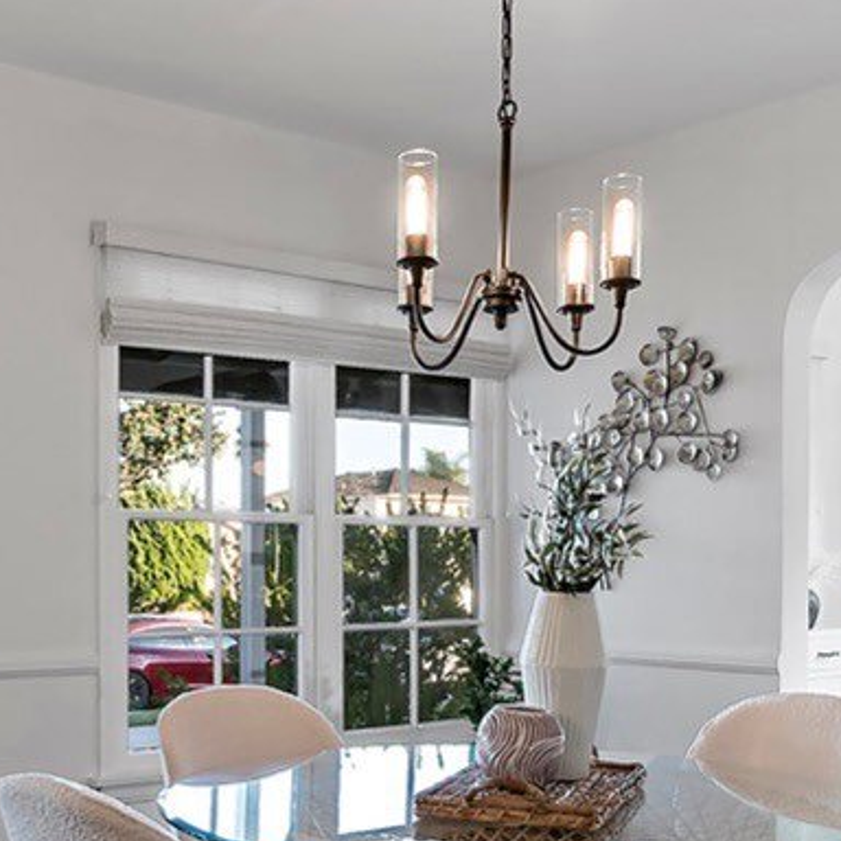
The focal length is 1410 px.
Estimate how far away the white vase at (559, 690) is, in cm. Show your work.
Opposite edges: (563, 592), (563, 779)
True span ~ 36.2 cm
Apparent span = 779 - 592 = 187 px
Depth = focal length * true span / apparent span = 1410 * 36.2 / 187 = 273.0 cm
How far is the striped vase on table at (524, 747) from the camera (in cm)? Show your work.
Opposite edges: (475, 745), (563, 745)
True span ~ 15.7 cm
Apparent span = 563 - 475 = 88 px
Depth = focal length * true span / apparent span = 1410 * 15.7 / 88 = 251.6 cm
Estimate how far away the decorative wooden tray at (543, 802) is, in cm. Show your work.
Opposite edges: (415, 799), (642, 791)
True span ~ 38.4 cm
Apparent span = sqrt((642 - 415)**2 + (799 - 791)**2) = 227 px
Depth = focal length * true span / apparent span = 1410 * 38.4 / 227 = 238.5 cm
